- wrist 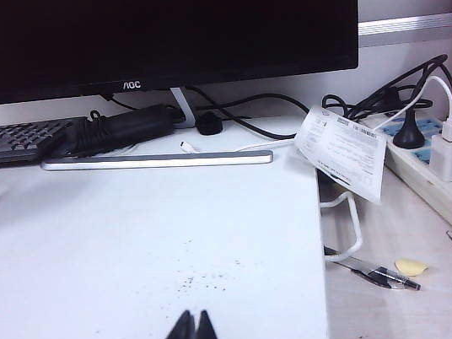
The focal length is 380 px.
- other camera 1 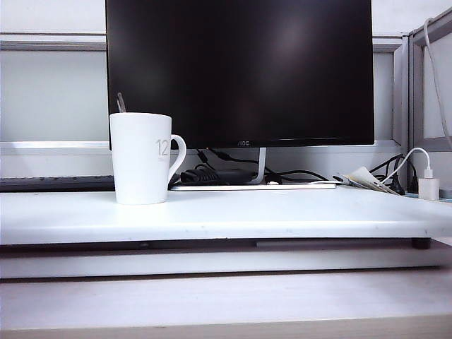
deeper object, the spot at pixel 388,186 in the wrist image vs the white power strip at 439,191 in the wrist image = the spot at pixel 388,186 in the wrist image
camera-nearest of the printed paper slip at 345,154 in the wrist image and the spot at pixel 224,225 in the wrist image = the spot at pixel 224,225 in the wrist image
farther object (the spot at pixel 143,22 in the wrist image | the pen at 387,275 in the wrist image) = the spot at pixel 143,22 in the wrist image
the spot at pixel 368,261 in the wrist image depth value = 0.354 meters
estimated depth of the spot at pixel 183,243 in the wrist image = 0.323 meters
